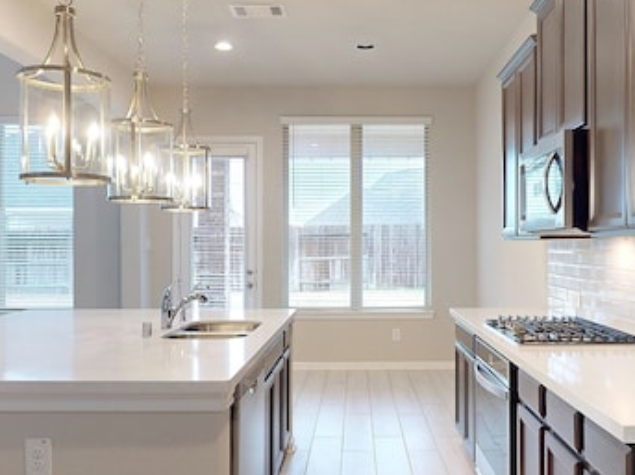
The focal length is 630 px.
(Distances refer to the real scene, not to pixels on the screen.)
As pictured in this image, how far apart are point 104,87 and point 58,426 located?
112 cm

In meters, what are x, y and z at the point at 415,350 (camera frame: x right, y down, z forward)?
(1.03, 1.18, 6.55)

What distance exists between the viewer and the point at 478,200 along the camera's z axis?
6378 mm

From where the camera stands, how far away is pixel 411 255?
6.63 meters

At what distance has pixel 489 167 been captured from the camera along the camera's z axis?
5.76 metres

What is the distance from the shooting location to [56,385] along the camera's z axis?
2052mm

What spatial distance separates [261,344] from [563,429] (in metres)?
1.30

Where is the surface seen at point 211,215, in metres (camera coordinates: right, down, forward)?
(-1.09, -0.23, 6.71)

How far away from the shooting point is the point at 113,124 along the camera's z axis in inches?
115

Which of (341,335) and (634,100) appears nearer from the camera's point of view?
(634,100)

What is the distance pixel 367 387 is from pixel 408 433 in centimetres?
141

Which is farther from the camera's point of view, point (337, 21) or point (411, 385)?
point (411, 385)

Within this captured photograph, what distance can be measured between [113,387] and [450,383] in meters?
4.35

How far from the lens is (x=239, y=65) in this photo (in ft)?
19.2

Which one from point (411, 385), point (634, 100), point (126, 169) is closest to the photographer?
point (634, 100)

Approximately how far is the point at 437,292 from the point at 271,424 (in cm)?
375

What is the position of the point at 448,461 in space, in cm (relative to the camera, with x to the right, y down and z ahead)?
(80, 136, 379)

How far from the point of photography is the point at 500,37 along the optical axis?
4942 mm

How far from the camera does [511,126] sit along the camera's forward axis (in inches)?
140

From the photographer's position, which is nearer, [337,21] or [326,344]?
[337,21]

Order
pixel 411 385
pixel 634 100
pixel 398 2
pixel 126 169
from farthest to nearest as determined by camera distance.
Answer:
pixel 411 385, pixel 398 2, pixel 126 169, pixel 634 100

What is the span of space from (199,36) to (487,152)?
2767mm

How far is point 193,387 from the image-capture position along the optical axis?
2.03 metres
